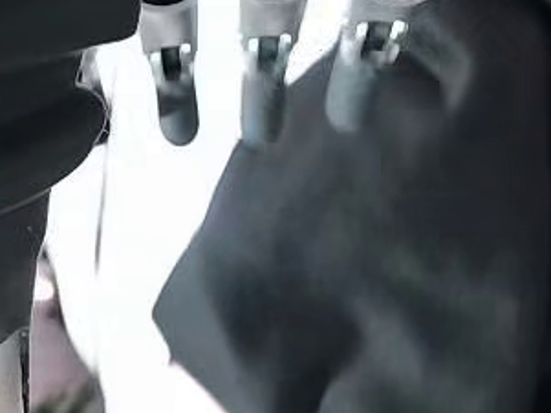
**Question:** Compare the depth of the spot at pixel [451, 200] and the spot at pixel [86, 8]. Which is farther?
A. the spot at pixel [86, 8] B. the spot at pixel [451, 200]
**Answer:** B

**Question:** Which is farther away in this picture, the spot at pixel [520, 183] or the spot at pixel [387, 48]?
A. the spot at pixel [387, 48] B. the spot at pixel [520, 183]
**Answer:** B

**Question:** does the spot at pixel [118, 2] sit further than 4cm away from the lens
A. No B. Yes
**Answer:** B

